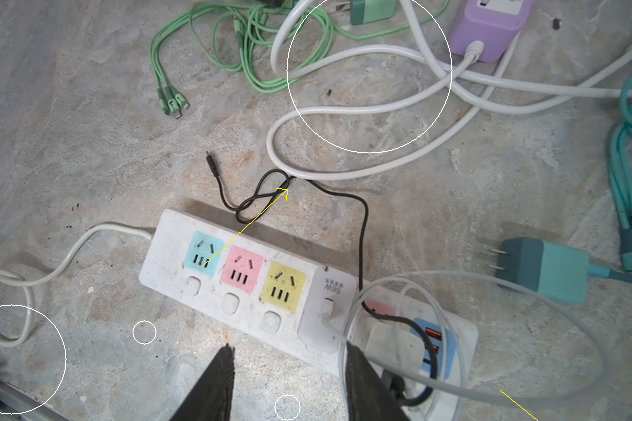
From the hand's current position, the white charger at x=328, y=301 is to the right.
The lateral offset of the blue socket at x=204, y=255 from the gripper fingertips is 8.0 centimeters to the left.
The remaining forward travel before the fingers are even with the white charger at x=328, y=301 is 5.6 centimeters.
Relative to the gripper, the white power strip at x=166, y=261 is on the left.
